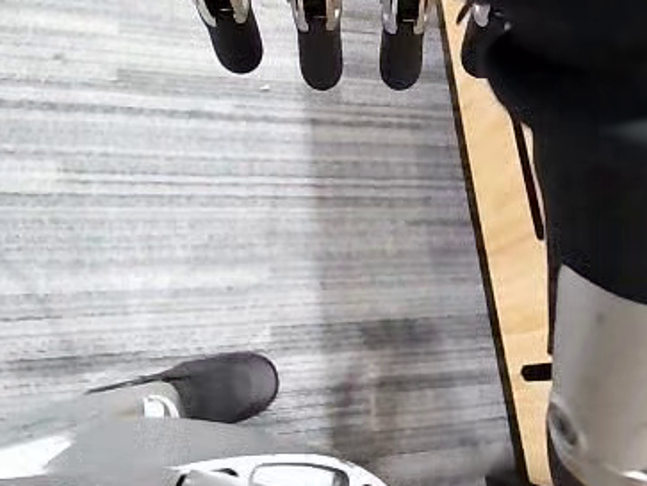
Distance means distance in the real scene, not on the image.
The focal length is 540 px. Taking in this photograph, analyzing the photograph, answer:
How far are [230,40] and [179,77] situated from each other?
1.996ft

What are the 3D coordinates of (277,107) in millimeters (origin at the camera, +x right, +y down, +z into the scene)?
(-65, -193, 761)

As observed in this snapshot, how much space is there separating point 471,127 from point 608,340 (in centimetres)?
72.3

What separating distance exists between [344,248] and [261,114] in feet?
0.724

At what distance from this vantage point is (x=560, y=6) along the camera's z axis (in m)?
0.051

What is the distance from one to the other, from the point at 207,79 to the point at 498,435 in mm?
618

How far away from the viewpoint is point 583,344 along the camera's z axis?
0.085m

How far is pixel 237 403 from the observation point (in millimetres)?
545

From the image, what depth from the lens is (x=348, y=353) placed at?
682 mm

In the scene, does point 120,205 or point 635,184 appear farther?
point 120,205

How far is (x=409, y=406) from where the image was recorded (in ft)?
2.242

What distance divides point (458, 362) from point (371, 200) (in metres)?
0.250

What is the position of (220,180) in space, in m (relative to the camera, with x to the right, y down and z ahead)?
(-0.132, -0.082, 0.708)

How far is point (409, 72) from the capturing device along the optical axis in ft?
0.714

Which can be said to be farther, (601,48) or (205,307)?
(205,307)

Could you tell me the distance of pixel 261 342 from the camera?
0.660m

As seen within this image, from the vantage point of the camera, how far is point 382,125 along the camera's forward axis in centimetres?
79.4

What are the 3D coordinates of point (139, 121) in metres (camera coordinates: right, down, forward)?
(-0.233, -0.157, 0.707)

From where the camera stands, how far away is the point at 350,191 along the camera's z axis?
74.9cm

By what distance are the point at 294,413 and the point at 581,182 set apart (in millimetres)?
622

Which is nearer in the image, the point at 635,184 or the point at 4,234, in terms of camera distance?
the point at 635,184
